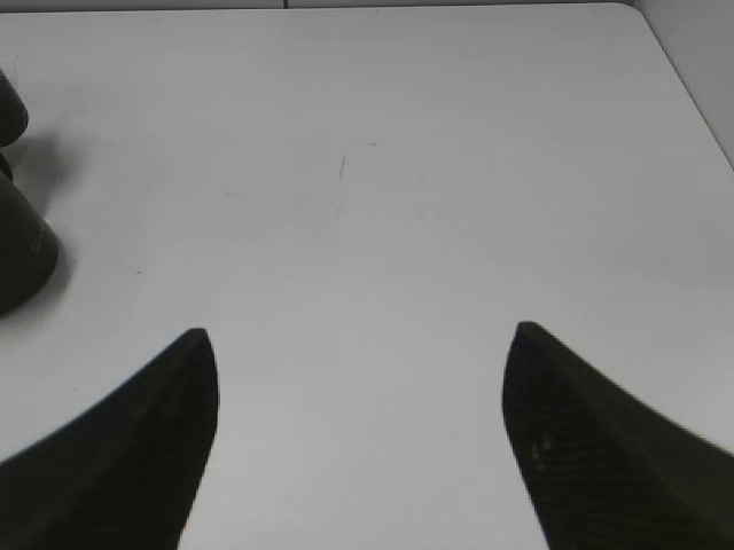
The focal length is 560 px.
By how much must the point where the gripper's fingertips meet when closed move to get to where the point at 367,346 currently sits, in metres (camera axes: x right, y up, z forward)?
(0.000, -0.035, 0.244)

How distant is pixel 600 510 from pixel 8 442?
0.355 meters

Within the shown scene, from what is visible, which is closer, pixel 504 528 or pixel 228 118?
pixel 504 528

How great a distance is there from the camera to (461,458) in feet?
1.050

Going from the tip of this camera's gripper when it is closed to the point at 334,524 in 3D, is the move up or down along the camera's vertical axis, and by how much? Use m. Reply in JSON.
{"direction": "down", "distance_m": 0.118}

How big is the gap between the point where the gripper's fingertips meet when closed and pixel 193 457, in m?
0.037

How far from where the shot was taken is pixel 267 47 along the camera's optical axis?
579mm

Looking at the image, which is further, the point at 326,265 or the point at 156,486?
the point at 326,265

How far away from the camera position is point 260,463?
0.320 meters

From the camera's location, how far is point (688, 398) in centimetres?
34.0

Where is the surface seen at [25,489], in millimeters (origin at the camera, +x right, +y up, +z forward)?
(-40, -28, 66)

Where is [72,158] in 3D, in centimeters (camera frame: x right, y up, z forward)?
(-25.0, 8.1, 47.9)

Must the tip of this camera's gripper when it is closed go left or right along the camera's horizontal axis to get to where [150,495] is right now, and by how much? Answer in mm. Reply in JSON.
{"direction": "left", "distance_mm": 32}

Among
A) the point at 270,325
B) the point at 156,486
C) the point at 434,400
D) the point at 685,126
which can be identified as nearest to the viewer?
the point at 156,486

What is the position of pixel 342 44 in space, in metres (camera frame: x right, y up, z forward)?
(-0.028, 0.217, 0.582)

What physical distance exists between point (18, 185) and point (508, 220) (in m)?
0.392

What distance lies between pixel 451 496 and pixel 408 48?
43.2 cm

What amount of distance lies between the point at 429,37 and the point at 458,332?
13.85 inches

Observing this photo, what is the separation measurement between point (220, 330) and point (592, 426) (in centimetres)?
32.0

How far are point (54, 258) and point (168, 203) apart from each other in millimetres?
89

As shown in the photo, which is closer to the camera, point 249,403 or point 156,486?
point 156,486

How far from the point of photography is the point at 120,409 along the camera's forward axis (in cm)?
8.5

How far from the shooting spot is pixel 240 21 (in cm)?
61.2

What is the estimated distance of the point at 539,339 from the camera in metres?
0.110

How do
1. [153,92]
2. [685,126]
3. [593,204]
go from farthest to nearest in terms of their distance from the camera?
[153,92]
[685,126]
[593,204]

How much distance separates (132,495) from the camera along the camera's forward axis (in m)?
0.079

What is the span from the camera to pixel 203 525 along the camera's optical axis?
30.1cm
